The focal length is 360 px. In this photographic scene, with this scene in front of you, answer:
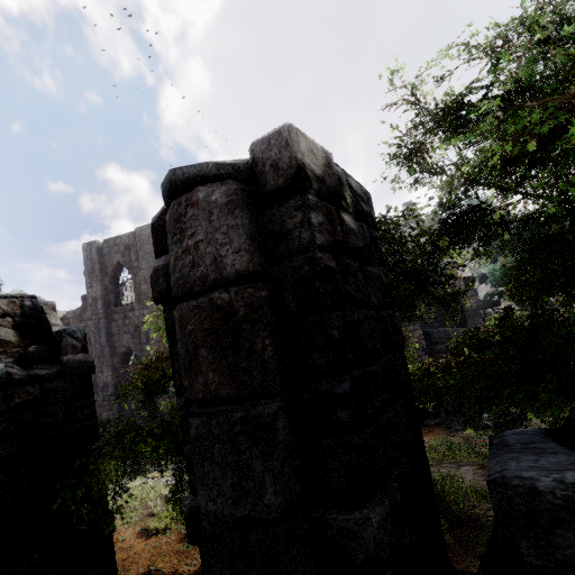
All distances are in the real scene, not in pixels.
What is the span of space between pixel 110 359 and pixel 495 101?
2654 centimetres

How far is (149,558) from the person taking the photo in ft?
27.7

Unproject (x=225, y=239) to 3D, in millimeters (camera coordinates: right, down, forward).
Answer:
(-345, -261, 1999)

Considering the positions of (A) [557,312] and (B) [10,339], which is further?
(A) [557,312]

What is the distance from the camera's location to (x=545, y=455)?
1742 mm

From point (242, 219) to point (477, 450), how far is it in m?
13.3

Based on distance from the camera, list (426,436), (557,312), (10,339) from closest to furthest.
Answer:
(10,339) → (557,312) → (426,436)

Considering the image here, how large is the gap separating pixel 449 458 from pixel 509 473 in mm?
12077

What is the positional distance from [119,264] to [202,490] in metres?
26.2

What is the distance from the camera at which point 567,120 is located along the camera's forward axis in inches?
112

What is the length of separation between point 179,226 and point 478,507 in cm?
1002

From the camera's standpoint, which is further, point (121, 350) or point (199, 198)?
point (121, 350)

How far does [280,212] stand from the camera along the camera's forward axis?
2.06 meters

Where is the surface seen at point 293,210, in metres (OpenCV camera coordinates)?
(0.03, -0.42, 2.02)

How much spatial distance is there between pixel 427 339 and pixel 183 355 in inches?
987

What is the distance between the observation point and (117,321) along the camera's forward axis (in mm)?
24655

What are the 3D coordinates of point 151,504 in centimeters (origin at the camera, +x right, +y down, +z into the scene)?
(-471, 747, 1185)

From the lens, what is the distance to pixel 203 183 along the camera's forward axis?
6.82 ft

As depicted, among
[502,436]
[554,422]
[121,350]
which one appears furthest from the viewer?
[121,350]

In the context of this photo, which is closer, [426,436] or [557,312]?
[557,312]

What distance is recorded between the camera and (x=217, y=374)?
185cm

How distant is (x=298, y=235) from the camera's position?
199cm

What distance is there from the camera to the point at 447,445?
13.1 metres
